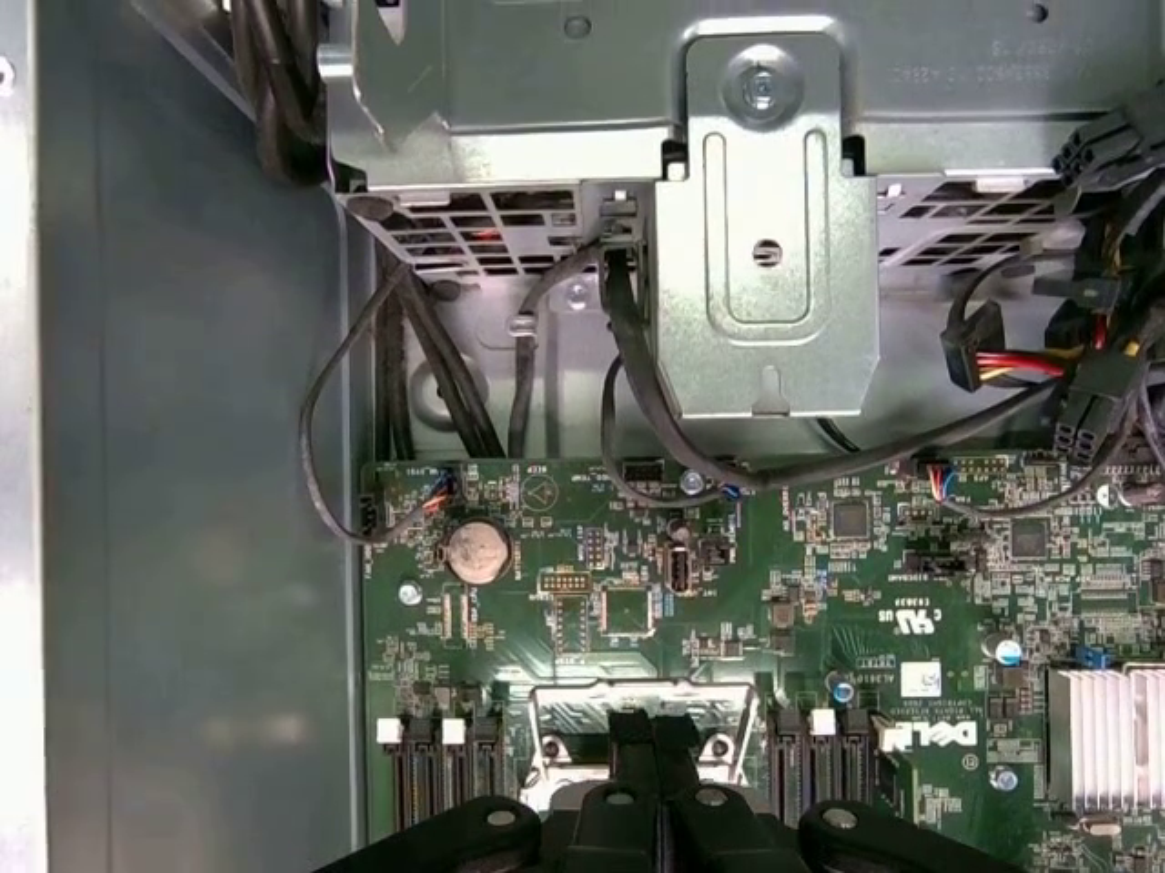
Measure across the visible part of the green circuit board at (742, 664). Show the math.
True size ≈ 22.6 cm
Opposite edges: (366, 660), (1045, 669)
Apparent size = sqrt((1045 - 366)^2 + (669 - 660)^2) = 679 px
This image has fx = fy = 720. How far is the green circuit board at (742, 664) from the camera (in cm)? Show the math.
Distance = focal length * true size / apparent size = 720 * 22.6 / 679 = 24.0 cm
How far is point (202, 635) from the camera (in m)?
0.15
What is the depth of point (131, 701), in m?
0.13
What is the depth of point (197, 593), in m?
0.15
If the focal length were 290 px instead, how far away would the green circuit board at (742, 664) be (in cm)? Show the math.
Distance = focal length * true size / apparent size = 290 * 22.6 / 679 = 9.7 cm
